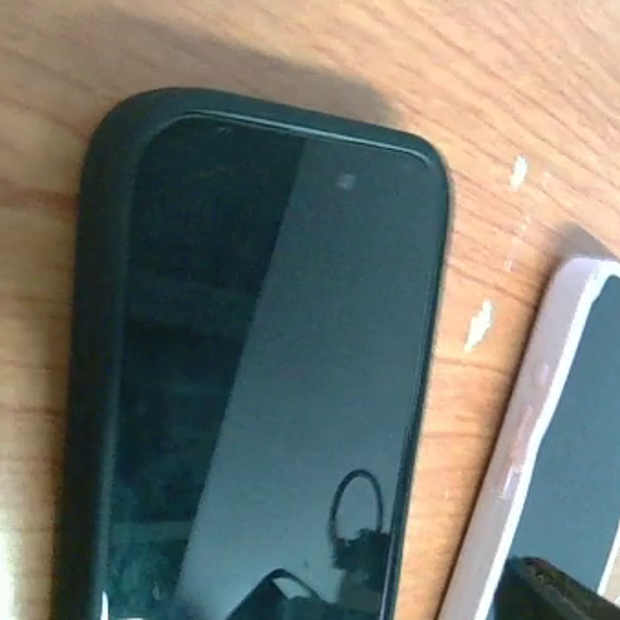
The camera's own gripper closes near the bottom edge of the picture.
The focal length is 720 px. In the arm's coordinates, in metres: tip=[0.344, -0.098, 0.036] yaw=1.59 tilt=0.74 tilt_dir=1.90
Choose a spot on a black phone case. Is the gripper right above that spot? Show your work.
Black phone case: at (94, 450)
Going straight down, the gripper lands at: (153, 551)
Gap right in the image ≈ -0.009 m
Gap up in the image ≈ 0.018 m
Image right, in the arm's axes = (cos(yaw), sin(yaw)) = (cos(1.59), sin(1.59)) = (-0.019, 1.000)
Image up, in the arm's axes = (-sin(yaw), cos(yaw)) = (-1.000, -0.019)
Move = gap right × image right + gap up × image up = -0.009 × (-0.019, 1.000) + 0.018 × (-1.000, -0.019) = (-0.018, -0.009) m
New position = tip + move = (0.344, -0.098) + (-0.018, -0.009) = (0.326, -0.107) m
Length of the move = √((-0.018)² + (-0.009)²) = 0.02012 m
Lined up (within 0.02 m)? 0.02012 ≥ 0.02, so no
